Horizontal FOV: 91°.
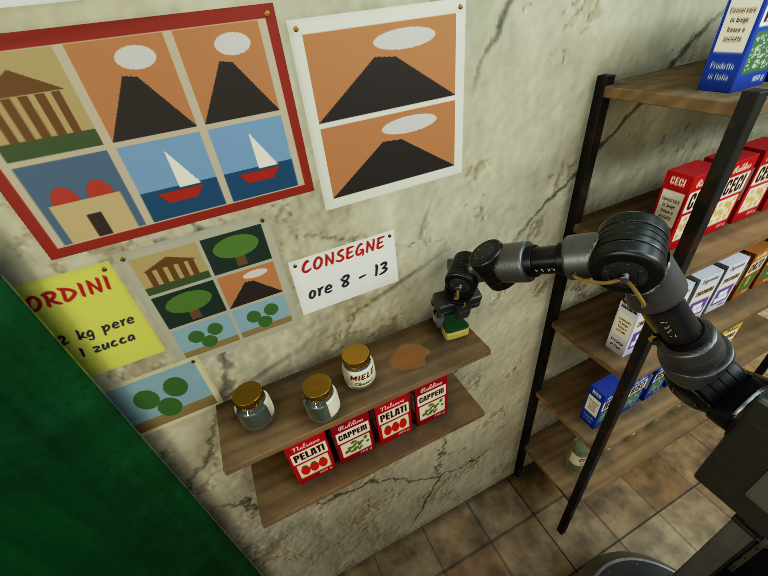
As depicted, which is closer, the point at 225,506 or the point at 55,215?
the point at 55,215

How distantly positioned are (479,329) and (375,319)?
15.28 inches

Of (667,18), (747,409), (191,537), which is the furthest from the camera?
(191,537)

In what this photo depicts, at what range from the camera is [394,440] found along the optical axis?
104.4cm

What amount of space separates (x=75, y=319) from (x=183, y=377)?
23.0cm

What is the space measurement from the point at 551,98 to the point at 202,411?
1067mm

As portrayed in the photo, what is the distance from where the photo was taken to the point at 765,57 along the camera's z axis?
0.69 meters

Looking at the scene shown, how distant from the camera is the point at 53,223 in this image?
568 mm

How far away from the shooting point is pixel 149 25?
1.645 ft

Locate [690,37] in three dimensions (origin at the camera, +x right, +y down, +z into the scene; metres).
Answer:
(0.752, -0.615, 0.923)

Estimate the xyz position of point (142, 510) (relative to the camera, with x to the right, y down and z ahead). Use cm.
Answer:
(-55.5, 51.2, 86.5)

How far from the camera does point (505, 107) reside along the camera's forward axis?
0.80 metres

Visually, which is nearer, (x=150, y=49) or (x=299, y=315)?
(x=150, y=49)

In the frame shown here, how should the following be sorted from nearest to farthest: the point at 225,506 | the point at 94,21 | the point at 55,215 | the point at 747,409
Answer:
the point at 94,21 → the point at 55,215 → the point at 747,409 → the point at 225,506

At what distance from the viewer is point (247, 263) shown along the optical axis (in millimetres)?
733

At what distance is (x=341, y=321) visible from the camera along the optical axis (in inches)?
36.04

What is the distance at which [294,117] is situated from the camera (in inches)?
24.99

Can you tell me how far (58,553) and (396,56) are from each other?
115.6 cm

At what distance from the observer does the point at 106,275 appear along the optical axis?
63.6 cm

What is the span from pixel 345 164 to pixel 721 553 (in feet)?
4.53

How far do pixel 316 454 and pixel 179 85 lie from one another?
81.5 cm

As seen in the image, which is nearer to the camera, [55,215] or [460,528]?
[55,215]

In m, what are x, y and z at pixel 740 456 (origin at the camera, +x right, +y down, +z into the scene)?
(0.636, 0.300, 0.670)
